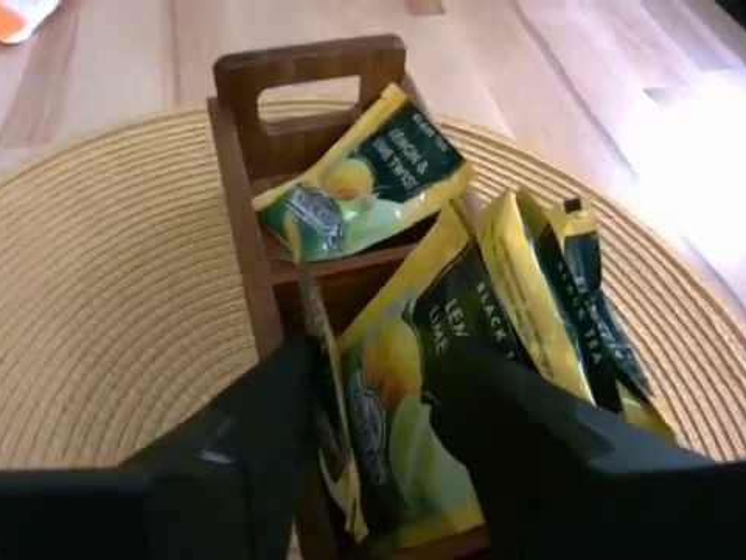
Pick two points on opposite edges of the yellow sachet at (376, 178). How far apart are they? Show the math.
Actual span ~ 6.0 cm
Edge pixels: (302, 241), (437, 129)
Span in the image = sqrt((437 - 302)**2 + (241 - 129)**2) = 175 px
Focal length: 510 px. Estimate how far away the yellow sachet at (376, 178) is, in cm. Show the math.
Distance from the camera = focal length * actual span / span in the image = 510 * 6.0 / 175 = 17.5 cm
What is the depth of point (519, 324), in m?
0.104
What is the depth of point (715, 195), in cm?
23.7
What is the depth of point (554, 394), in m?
0.077
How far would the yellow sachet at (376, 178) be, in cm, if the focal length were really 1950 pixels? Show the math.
Distance from the camera = focal length * actual span / span in the image = 1950 * 6.0 / 175 = 66.9 cm
